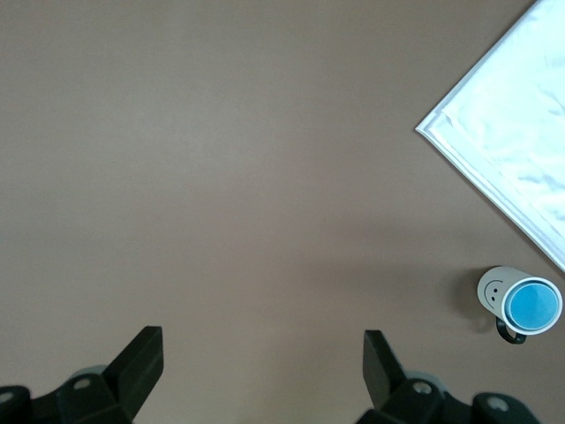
Q1. The cup less wide than 0.18m?
A1. yes

Q2. What is the distance between the camera and the cup?
A2. 0.53m

Q3. For the log: distance between the cup at <524, 300> and the large white cloth at <499, 124>?
A3. 0.30m

Q4. Give me the range from the camera to the large white cloth.
A4. 0.59m

